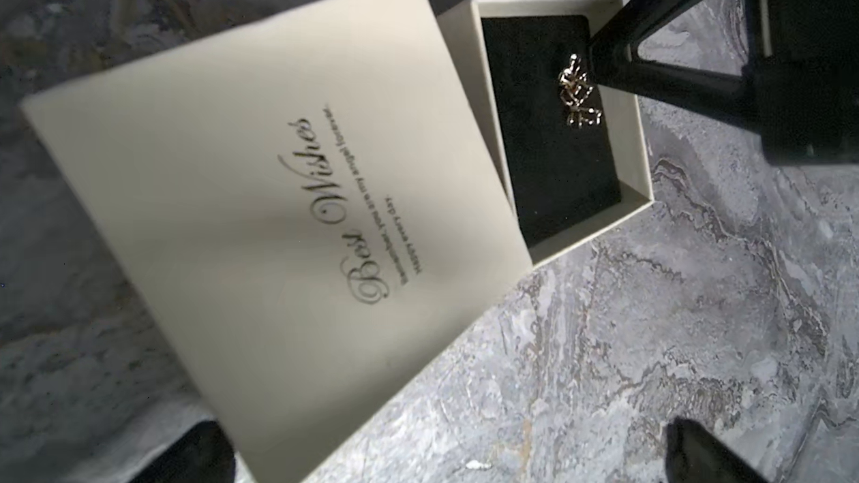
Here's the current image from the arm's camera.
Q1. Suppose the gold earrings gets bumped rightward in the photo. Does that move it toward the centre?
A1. No

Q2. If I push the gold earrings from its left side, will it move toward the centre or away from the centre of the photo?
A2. Away from the centre

